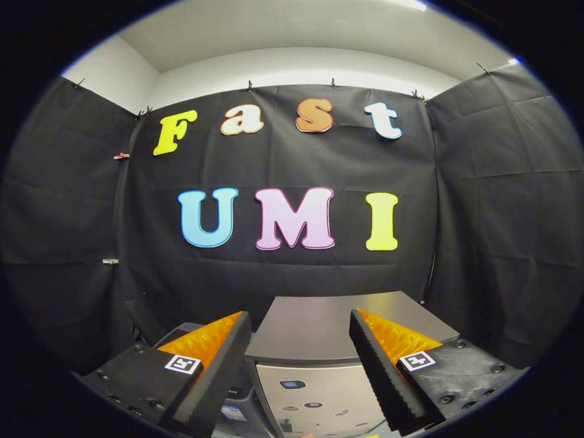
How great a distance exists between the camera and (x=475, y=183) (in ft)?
2.087

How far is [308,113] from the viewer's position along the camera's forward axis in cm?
95.7

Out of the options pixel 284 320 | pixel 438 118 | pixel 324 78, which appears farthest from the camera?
pixel 324 78

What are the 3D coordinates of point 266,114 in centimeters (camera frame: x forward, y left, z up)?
(96.4, 13.9, 63.7)

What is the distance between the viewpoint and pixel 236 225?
0.928 metres

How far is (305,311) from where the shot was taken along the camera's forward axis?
0.463 m

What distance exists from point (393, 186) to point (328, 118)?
51.9 cm

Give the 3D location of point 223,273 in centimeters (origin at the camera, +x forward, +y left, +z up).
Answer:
(90.9, 32.7, -28.8)

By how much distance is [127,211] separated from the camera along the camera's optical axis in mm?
935

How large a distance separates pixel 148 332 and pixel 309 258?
3.761ft

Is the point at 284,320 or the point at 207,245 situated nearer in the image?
the point at 284,320

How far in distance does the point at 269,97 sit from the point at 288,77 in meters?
0.267

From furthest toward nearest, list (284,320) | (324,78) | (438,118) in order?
(324,78), (438,118), (284,320)

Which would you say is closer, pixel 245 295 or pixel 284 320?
pixel 284 320

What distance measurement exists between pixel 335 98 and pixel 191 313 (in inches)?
61.18

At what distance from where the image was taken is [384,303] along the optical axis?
0.464 meters

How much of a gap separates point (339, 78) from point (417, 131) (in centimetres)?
61.7

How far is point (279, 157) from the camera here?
945mm

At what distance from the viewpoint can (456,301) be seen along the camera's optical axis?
0.677 meters

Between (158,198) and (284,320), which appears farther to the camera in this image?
(158,198)

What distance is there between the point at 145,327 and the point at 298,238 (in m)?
1.149

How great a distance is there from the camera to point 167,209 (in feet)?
3.101

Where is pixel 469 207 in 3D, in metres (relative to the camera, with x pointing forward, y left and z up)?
(0.682, -0.795, 0.071)
